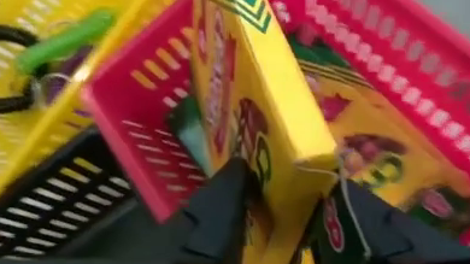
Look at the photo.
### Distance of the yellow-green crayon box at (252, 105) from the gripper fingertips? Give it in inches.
1.1 inches.

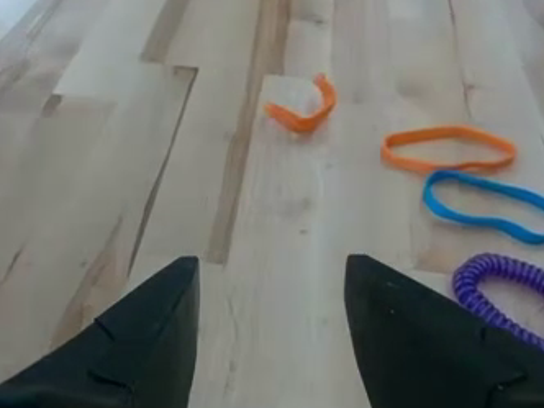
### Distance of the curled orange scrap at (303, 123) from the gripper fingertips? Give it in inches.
8.7 inches.

